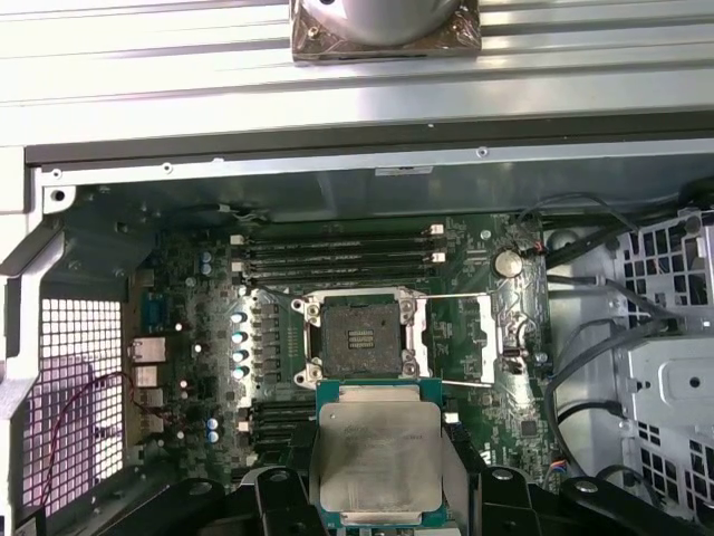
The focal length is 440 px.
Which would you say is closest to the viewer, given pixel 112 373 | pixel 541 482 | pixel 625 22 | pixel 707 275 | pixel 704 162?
pixel 704 162

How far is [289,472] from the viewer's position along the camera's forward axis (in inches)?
4.32

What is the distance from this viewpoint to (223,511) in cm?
10.1

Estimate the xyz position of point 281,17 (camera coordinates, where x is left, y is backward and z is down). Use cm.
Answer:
(6.2, -37.6, -21.9)

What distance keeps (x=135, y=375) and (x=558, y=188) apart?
0.311 m

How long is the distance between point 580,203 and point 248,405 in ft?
0.947

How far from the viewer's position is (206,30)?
373mm

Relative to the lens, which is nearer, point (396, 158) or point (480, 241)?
point (396, 158)

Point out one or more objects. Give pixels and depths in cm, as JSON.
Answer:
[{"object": "coin battery", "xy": [508, 262], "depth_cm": 33.1}, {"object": "cpu cover", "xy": [489, 341], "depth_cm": 28.6}]

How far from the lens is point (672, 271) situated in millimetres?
287

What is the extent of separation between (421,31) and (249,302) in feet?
0.832

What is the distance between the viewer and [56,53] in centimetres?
36.0

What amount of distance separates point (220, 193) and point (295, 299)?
103 mm

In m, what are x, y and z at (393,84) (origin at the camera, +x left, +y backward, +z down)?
(-0.032, -0.368, -0.157)

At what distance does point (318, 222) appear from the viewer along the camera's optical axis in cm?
34.0

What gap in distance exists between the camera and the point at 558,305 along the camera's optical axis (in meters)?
0.346

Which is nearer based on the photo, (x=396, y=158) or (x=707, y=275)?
(x=396, y=158)

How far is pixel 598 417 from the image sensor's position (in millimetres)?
337
